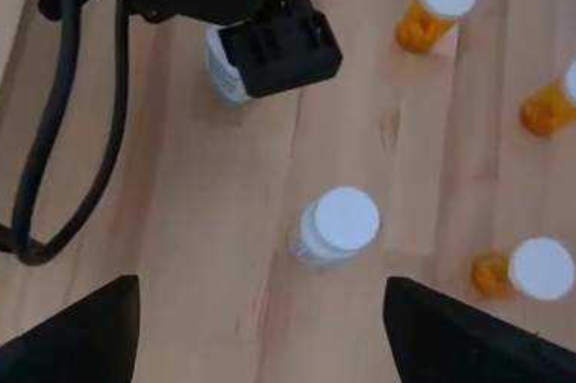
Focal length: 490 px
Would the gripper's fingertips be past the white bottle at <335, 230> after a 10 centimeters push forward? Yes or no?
No

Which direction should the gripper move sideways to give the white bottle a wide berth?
left

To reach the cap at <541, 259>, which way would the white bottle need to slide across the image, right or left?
right

